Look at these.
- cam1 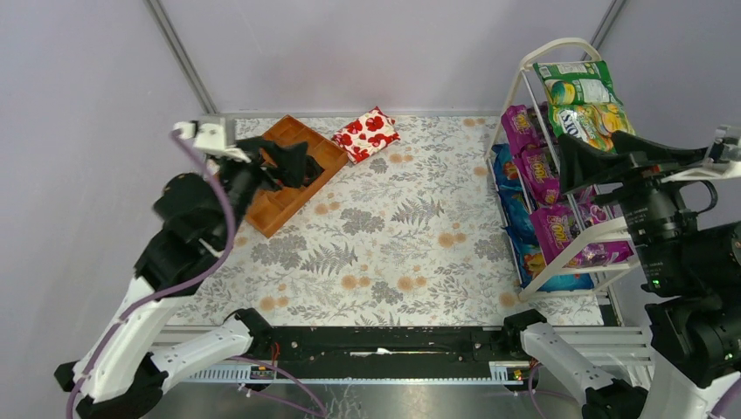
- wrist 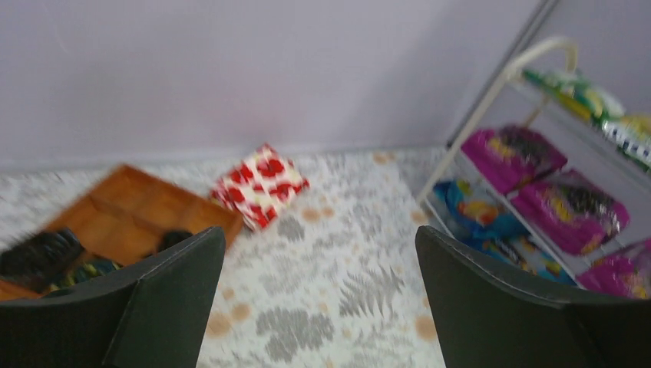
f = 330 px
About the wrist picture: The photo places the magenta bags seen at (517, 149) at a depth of 62 centimeters.
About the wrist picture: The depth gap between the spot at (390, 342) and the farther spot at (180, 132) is 12 centimeters.
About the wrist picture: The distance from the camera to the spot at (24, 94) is 54 centimeters.
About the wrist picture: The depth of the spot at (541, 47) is 55 centimeters.
